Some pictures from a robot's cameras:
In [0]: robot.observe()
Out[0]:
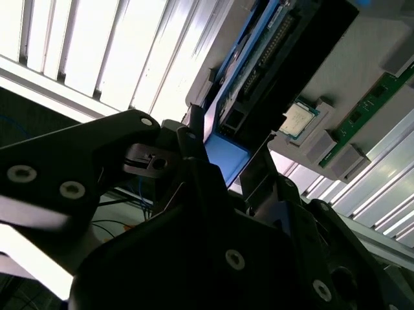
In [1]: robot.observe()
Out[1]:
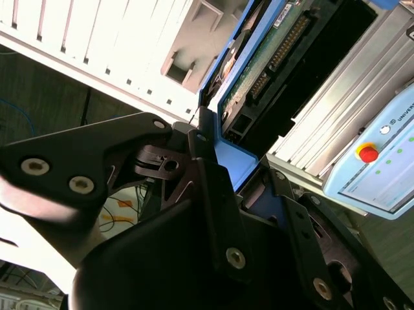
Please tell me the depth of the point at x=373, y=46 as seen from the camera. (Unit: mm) The scene depth at the point at x=373, y=46 is 412 millimetres.
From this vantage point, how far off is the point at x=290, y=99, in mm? The camera is separated from the point at x=290, y=99 by 121 millimetres.
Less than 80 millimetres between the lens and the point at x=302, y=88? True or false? False.
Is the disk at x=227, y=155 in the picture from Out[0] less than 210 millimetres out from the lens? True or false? True.
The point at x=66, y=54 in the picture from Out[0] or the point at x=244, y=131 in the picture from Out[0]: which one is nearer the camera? Between the point at x=66, y=54 in the picture from Out[0] and the point at x=244, y=131 in the picture from Out[0], the one more in the foreground is the point at x=244, y=131 in the picture from Out[0].
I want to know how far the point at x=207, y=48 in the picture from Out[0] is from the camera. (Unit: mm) Measured from the camera, the point at x=207, y=48 in the picture from Out[0] is 245 millimetres away.
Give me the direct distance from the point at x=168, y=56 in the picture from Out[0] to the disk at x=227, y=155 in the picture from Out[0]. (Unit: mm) The Euclidean distance from the point at x=168, y=56 in the picture from Out[0] to the disk at x=227, y=155 in the picture from Out[0] measures 170 millimetres.
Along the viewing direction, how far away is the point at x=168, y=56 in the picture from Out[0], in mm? The z-distance from the camera to the point at x=168, y=56 in the picture from Out[0] is 251 millimetres.
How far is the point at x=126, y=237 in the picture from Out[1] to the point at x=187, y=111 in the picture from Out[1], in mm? The distance from the point at x=126, y=237 in the picture from Out[1] to the point at x=187, y=111 in the picture from Out[1] is 438 millimetres.
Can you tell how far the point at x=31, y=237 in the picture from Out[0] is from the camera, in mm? Measured from the camera, the point at x=31, y=237 in the picture from Out[0] is 61 millimetres away.
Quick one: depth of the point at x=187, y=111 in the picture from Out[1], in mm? The estimated depth of the point at x=187, y=111 in the picture from Out[1] from the camera is 490 millimetres.
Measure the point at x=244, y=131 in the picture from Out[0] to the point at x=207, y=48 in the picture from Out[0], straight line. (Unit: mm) Straight-line distance, the point at x=244, y=131 in the picture from Out[0] to the point at x=207, y=48 in the picture from Out[0]: 159 millimetres.
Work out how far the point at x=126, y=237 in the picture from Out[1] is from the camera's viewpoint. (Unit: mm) The depth of the point at x=126, y=237 in the picture from Out[1] is 65 millimetres.
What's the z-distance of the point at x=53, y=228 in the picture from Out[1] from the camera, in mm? The scene depth at the point at x=53, y=228 in the picture from Out[1] is 66 millimetres.
